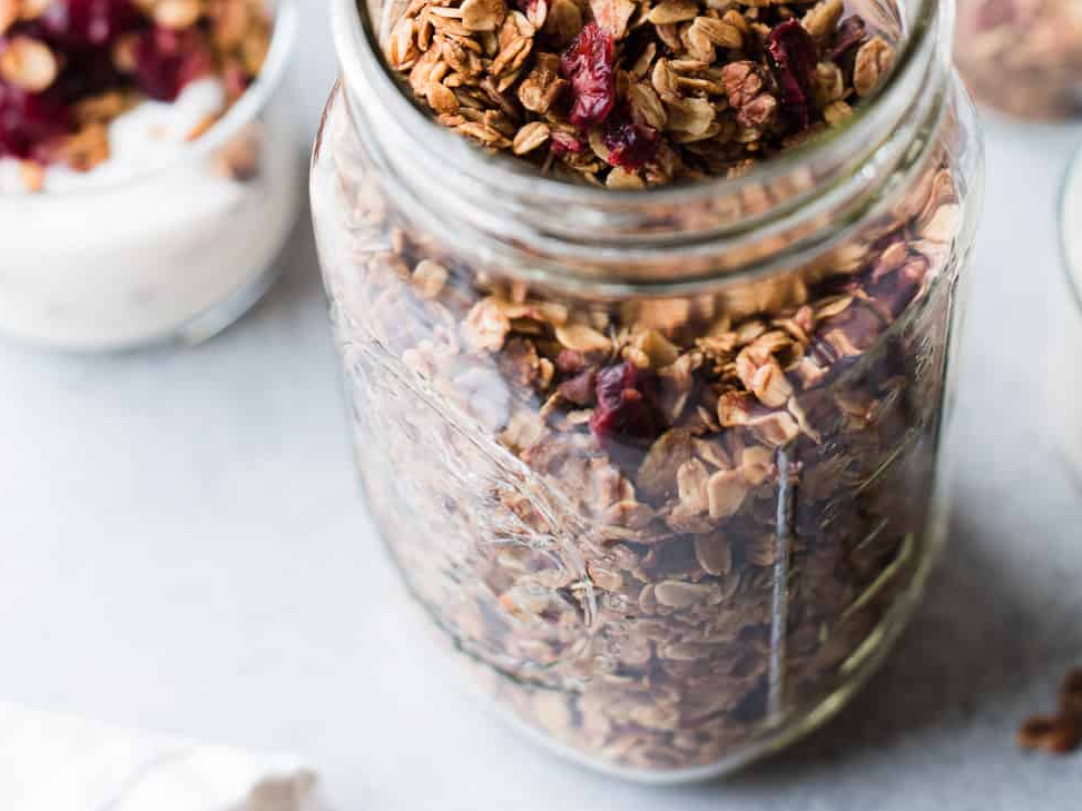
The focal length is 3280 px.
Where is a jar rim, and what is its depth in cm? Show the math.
Location: (676, 195)
Endpoints: (333, 1), (946, 40)
Apparent span = sqrt((946 - 333)**2 + (40 - 1)**2) = 614 px
True span ~ 8.8 cm
Depth = focal length * true span / apparent span = 3280 * 8.8 / 614 = 47.0 cm
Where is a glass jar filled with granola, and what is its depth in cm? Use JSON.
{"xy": [650, 245], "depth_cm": 45.8}
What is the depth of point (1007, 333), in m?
0.61
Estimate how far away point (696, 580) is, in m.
0.49
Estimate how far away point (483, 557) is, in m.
0.51
